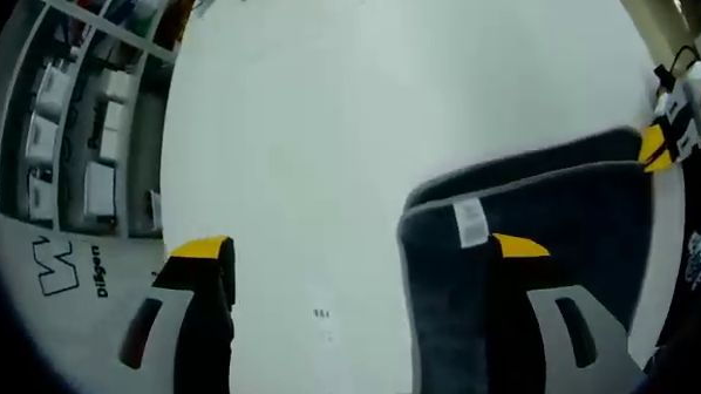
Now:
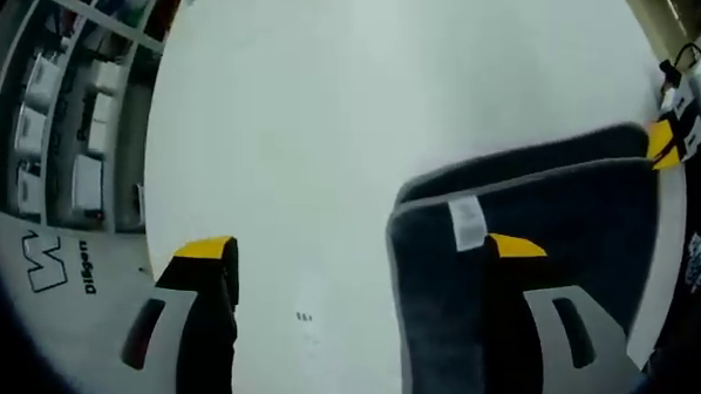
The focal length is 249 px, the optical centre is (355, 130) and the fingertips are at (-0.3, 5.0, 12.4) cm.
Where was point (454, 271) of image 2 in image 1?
[460, 269]
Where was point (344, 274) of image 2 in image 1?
[356, 274]
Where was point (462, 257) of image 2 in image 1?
[467, 255]
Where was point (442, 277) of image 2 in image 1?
[449, 274]
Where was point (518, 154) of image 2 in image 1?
[519, 159]
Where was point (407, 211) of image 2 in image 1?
[416, 213]
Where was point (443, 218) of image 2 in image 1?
[449, 219]
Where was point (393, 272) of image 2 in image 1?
[403, 270]
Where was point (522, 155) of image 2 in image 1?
[522, 160]
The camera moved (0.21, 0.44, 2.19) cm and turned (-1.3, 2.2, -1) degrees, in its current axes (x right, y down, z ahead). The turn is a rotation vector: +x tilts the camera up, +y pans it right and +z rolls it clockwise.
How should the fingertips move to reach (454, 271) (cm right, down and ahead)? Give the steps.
Same point in image 1: (460, 269)
Lens distortion: too large to triangulate
Depth ~ 20.0 cm
Right of the camera ~ 9.5 cm
Down from the camera ~ 13.6 cm
From the fingertips = (right, down, depth) - fingertips = (9.5, 13.6, 20.0) - (-0.3, 5.0, 12.4) = (9.8, 8.6, 7.6) cm
Between the fingers? no
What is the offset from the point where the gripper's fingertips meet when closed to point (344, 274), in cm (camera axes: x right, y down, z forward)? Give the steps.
Same point in image 1: (356, 274)
Lens distortion: too large to triangulate
Depth ~ 26.0 cm
Right of the camera ~ -1.4 cm
Down from the camera ~ 17.1 cm
From the fingertips = (right, down, depth) - fingertips = (-1.4, 17.1, 26.0) - (-0.3, 5.0, 12.4) = (-1.1, 12.1, 13.6) cm
Between the fingers? no
